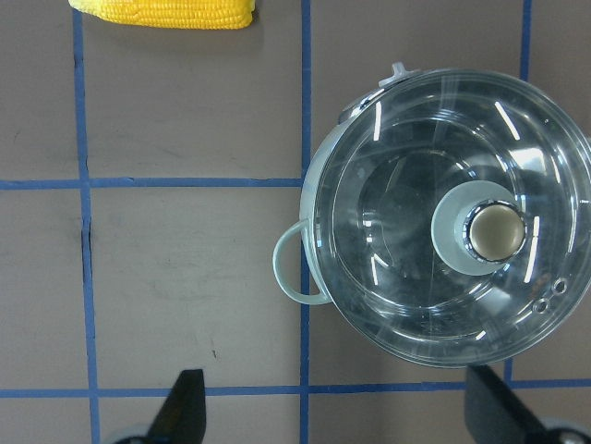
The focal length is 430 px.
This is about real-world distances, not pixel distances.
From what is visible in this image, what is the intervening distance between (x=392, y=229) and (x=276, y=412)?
25.2 centimetres

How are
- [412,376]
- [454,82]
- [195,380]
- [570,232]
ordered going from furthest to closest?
[412,376] > [570,232] > [454,82] > [195,380]

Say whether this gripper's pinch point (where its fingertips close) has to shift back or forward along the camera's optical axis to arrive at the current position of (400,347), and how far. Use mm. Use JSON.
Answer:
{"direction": "forward", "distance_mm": 204}

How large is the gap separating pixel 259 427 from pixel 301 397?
2.36 inches

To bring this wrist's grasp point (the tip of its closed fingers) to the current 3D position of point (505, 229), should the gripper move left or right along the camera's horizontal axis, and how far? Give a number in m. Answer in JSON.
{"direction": "right", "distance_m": 0.126}

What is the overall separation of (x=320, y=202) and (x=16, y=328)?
0.379 metres

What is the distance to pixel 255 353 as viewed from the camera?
48.4 centimetres

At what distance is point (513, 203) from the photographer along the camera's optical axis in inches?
11.76

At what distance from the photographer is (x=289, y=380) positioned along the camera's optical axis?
0.488m

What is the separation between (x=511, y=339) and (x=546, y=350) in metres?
0.176

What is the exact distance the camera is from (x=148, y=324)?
0.476 metres

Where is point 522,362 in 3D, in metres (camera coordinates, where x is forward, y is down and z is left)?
(0.497, 0.164, -0.260)

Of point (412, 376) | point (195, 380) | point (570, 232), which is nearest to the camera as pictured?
point (195, 380)

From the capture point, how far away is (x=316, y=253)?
0.345m

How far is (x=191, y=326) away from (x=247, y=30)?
328mm

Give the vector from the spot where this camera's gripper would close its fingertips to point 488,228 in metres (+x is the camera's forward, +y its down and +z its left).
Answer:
(0.125, -0.053, -0.115)

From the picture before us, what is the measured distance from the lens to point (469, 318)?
39.0 centimetres

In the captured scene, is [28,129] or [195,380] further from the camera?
[28,129]

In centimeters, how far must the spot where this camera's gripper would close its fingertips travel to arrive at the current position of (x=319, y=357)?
34.1

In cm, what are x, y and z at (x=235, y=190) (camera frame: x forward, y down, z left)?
(46.7, -3.4, 7.0)

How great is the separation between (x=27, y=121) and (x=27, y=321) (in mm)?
217

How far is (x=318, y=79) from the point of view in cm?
46.0

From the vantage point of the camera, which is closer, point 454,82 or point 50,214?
point 454,82

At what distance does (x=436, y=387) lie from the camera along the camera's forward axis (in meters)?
0.496

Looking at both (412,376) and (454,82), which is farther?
(412,376)

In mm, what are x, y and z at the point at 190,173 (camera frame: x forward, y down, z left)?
(463, -52, 118)

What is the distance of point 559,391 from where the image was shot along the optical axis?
0.502 metres
